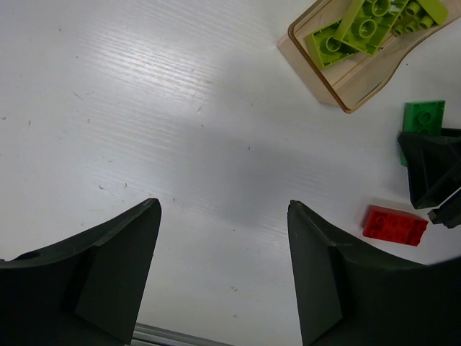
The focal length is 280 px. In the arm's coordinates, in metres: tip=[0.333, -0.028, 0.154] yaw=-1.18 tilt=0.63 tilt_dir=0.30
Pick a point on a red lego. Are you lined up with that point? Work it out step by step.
Red lego: at (402, 227)
Going straight down, the gripper lands at: (217, 156)
Offset right in the picture ~ 0.196 m
Offset up in the picture ~ -0.074 m
Picture right, in the arm's axes = (cos(yaw), sin(yaw)) = (cos(-1.18), sin(-1.18)) = (0.381, -0.925)
Picture up, in the arm's axes = (-sin(yaw), cos(yaw)) = (0.925, 0.381)
Move = offset right * picture right + offset up * picture up = 0.196 * (0.381, -0.925) + (-0.074) * (0.925, 0.381) = (0.006, -0.209) m
Target = tip + move = (0.333, -0.028) + (0.006, -0.209) = (0.339, -0.237) m
Length of the move = sqrt(0.006**2 + (-0.209)**2) = 0.209 m
Lined up (within 0.02 m)? 0.209 >= 0.02, so no
